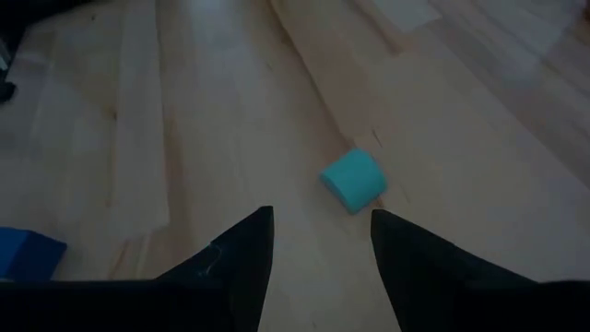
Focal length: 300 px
* **the light-blue block at (x=353, y=178) width:** 3 centimetres.
* **d(the light-blue block at (x=353, y=178), the blue block at (x=31, y=253)):** 22 centimetres.
